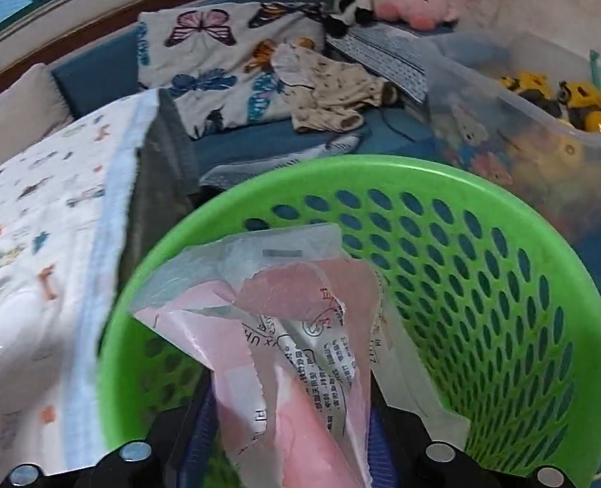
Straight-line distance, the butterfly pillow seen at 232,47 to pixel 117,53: 40 cm.
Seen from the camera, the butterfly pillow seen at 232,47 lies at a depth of 105 cm.
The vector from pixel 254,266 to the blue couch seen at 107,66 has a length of 129 cm.
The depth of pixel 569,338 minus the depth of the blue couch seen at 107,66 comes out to -91 cm.
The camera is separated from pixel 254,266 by 12 cm.
